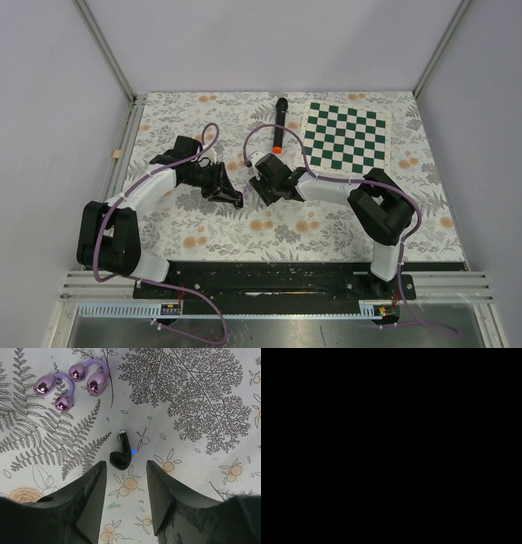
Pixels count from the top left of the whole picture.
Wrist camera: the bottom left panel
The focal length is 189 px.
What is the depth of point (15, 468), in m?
0.17
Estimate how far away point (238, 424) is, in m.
0.16
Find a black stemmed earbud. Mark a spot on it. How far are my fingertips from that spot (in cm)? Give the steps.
Where the fingertips would meet: at (126, 465), depth: about 14.9 cm
Black stemmed earbud: at (120, 454), depth: about 15.5 cm
Ahead = object depth - fingertip depth = 15.5 - 14.9 = 0.6 cm
Right of the fingertips: about -0.5 cm
Down from the fingertips: about -0.8 cm
Straight-line distance = sqrt(ahead^2 + right^2 + down^2) = sqrt(0.6^2 + (-0.5)^2 + (-0.8)^2) = 1.1 cm
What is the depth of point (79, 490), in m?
0.09
